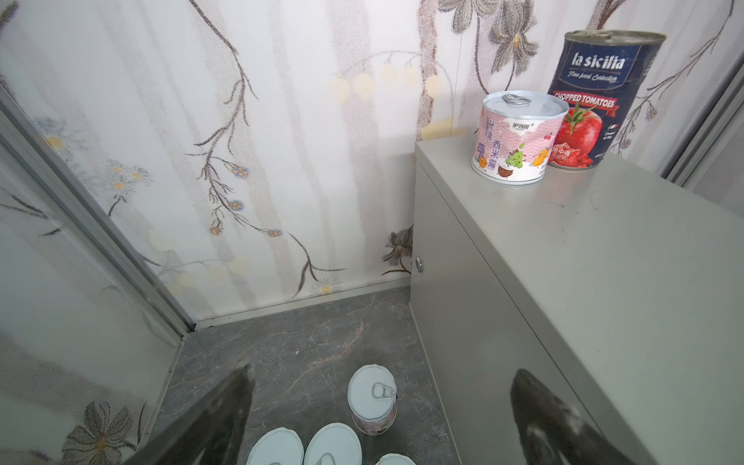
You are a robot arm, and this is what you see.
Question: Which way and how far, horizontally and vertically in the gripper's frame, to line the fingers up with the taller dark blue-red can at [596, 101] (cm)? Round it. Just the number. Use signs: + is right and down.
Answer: (+20, -8)

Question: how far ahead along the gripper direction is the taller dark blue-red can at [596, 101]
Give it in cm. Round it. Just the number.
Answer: 20

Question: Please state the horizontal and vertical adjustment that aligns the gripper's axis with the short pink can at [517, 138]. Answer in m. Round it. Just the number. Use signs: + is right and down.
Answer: (+0.13, -0.05)

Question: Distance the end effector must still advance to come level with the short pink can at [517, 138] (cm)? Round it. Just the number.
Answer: 18

